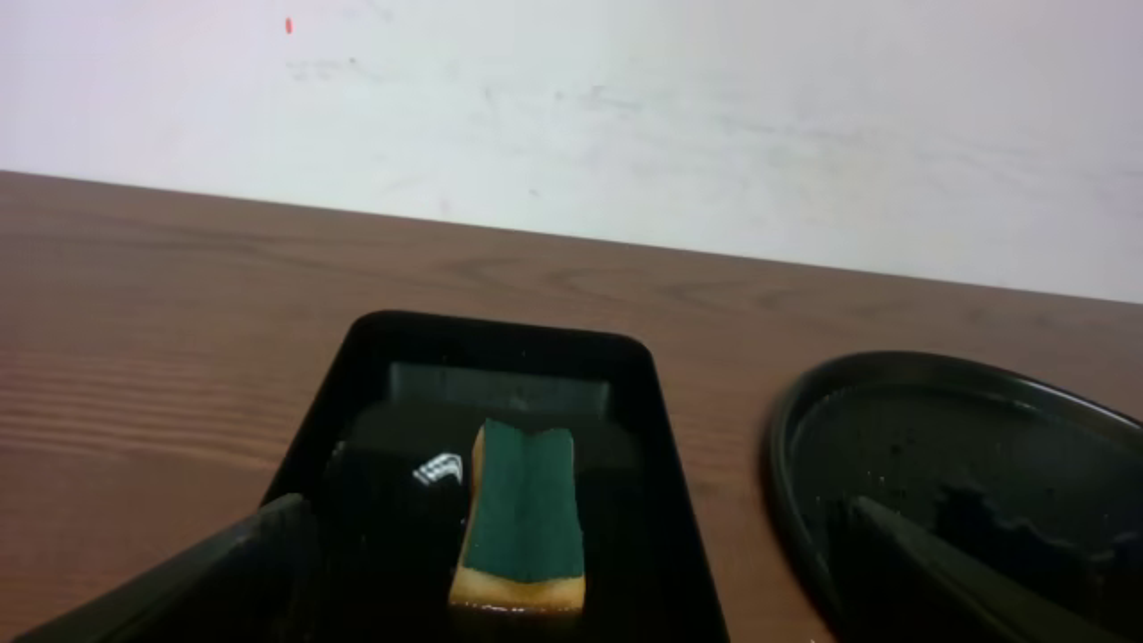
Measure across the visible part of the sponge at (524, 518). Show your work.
Actual span ≈ 4.9 cm
Opposite edges: (470, 512), (578, 525)
Span in pixels = sqrt((578 - 470)^2 + (525 - 512)^2) = 109 px
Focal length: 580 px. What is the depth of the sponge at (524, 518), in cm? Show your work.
Distance = focal length * actual span / span in pixels = 580 * 4.9 / 109 = 26.1 cm
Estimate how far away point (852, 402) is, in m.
0.42
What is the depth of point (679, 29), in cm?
52.5
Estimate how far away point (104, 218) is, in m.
0.49
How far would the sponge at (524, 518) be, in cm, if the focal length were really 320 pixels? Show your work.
Distance = focal length * actual span / span in pixels = 320 * 4.9 / 109 = 14.4 cm
